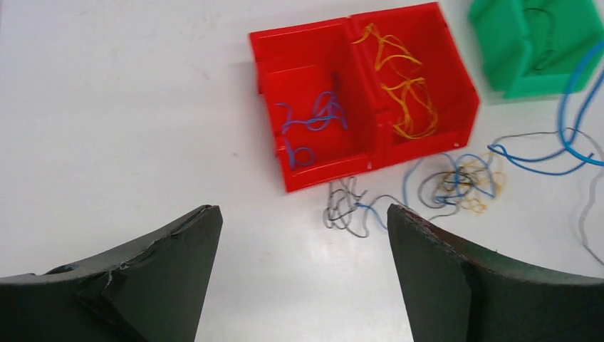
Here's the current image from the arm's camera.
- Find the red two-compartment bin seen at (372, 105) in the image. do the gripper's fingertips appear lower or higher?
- lower
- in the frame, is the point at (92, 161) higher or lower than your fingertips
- higher
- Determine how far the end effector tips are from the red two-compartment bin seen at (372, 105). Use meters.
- 0.229 m
